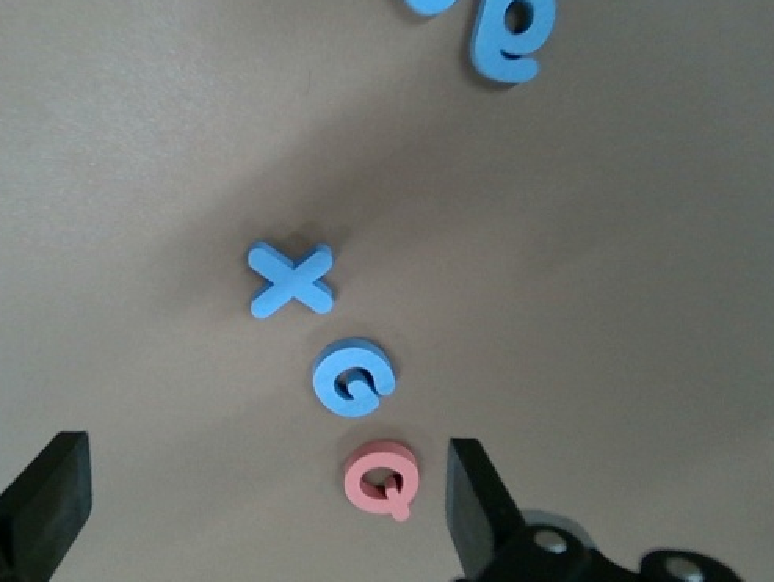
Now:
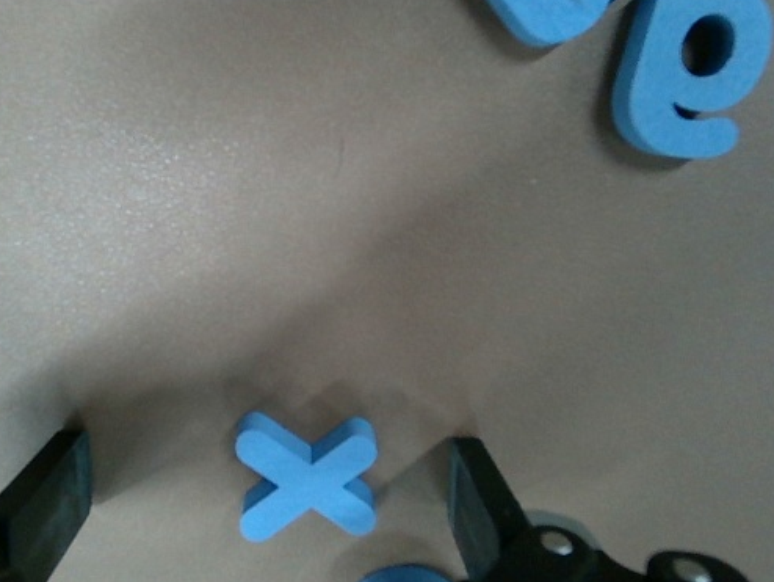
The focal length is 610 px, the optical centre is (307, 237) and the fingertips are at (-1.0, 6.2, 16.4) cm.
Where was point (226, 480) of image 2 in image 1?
[242, 283]
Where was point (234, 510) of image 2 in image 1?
[248, 301]
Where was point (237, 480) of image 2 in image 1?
[249, 283]
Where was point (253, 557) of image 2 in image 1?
[259, 331]
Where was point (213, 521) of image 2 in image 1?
[235, 309]
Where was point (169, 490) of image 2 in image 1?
[208, 290]
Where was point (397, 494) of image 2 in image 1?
[346, 291]
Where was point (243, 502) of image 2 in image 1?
[253, 295]
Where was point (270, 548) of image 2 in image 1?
[269, 322]
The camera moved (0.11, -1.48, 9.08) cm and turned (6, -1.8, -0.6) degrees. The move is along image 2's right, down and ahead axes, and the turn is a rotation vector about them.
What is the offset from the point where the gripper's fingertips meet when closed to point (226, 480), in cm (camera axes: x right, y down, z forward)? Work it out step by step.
Match in image 1: (242, 283)
Lens distortion: small
Without the rotation = (242, 283) rotated by (-6, 1.8, 0.6) degrees = (260, 347)
Parallax in y = 347 - 480 = -133 px
Pixels from centre = 347 - 237 = 110 px
Depth = (focal length * move down - pixels from centre * move ahead) / parallax = (610 * (-1.48) - 110 * 9.08) / (-133) = (-902.8 - 998.8) / (-133) = -1901.6 / (-133) = 14.3 cm
Right of the camera = (x - centre x) * depth / focal length = (226 - 307) * 14.3 / 610 = -1.9 cm
Down from the camera = (y - centre y) * depth / focal length = (480 - 237) * 14.3 / 610 = 5.7 cm
Offset = (right, down, depth) - fingertips = (-1.9, 5.7, 14.3) - (-1.0, 6.2, 16.4) = (-0.9, -0.5, -2.1) cm
Between the fingers? yes
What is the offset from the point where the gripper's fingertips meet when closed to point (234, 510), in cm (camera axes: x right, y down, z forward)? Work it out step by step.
Match in image 1: (248, 301)
Lens distortion: small
Without the rotation = (248, 301) rotated by (-6, 1.8, 0.6) degrees = (265, 366)
Parallax in y = 366 - 510 = -144 px
Pixels from centre = 366 - 237 = 129 px
Depth = (focal length * move down - pixels from centre * move ahead) / parallax = (610 * (-1.48) - 129 * 9.08) / (-144) = (-902.8 - 1171.32) / (-144) = -2074.12 / (-144) = 14.4 cm
Right of the camera = (x - centre x) * depth / focal length = (234 - 307) * 14.4 / 610 = -1.7 cm
Down from the camera = (y - centre y) * depth / focal length = (510 - 237) * 14.4 / 610 = 6.4 cm
Offset = (right, down, depth) - fingertips = (-1.7, 6.4, 14.4) - (-1.0, 6.2, 16.4) = (-0.7, 0.2, -2.0) cm
Between the fingers? yes
